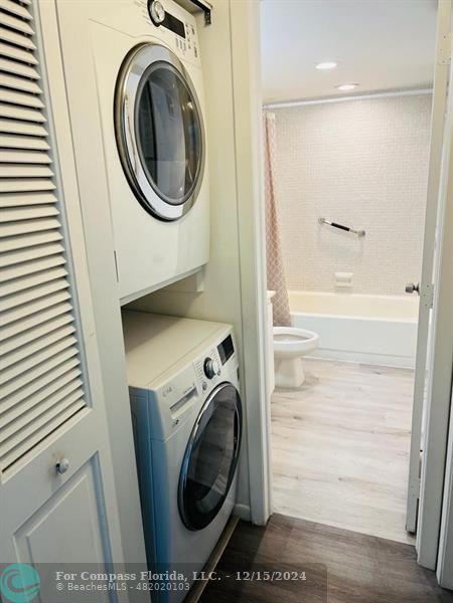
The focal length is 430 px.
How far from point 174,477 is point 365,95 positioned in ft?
11.8

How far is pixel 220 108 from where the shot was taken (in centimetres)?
159

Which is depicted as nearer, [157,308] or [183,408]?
[183,408]

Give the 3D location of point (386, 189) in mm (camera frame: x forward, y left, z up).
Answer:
(3840, -1413, 994)

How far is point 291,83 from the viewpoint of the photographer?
3268mm

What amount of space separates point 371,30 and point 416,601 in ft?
8.11

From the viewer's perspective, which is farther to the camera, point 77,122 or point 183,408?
point 183,408

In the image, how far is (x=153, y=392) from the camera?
126cm

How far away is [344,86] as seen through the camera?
346cm

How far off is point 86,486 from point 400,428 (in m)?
2.19

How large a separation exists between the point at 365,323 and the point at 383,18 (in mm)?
2219

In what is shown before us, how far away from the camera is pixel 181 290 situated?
6.16 feet

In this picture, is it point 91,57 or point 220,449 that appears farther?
point 220,449

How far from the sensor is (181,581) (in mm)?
1491

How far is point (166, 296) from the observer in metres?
1.91

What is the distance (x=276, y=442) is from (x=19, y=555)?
194cm

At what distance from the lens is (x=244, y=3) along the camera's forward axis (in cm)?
148

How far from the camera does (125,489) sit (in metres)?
1.14

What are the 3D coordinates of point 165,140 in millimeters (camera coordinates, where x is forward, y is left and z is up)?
(1374, 193, 512)

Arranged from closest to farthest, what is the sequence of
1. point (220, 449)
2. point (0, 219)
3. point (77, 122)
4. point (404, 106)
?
point (0, 219) < point (77, 122) < point (220, 449) < point (404, 106)

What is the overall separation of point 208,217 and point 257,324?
0.47 m

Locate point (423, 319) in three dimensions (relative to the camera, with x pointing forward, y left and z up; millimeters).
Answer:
(1618, -735, -66)

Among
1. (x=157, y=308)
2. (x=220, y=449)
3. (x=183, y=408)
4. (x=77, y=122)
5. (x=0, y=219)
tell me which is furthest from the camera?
(x=157, y=308)
